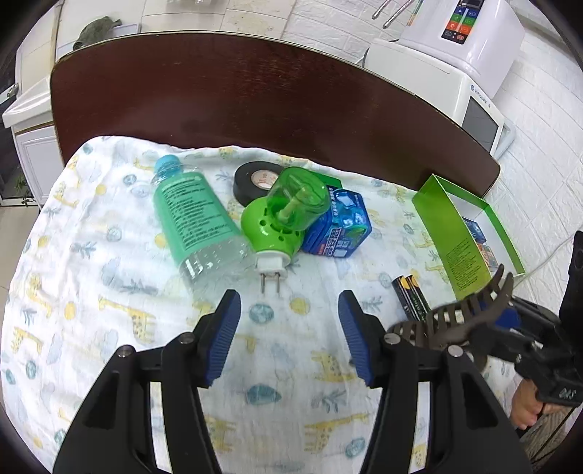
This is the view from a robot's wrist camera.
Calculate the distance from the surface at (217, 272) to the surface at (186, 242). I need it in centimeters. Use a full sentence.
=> The surface at (217, 272) and the surface at (186, 242) sit about 2.9 centimeters from each other.
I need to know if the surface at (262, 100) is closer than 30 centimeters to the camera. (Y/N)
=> Y.
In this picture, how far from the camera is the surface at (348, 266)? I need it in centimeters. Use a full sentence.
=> The camera sees the surface at (348, 266) at a depth of 23.0 centimeters.
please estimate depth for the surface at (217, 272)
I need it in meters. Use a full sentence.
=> The range from the camera to the surface at (217, 272) is 0.128 meters.
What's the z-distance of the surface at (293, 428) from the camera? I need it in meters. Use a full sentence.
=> Seen from the camera, the surface at (293, 428) lies at a depth of 0.120 meters.
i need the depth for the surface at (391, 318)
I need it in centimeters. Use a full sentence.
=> The distance between the lens and the surface at (391, 318) is 20.5 centimeters.
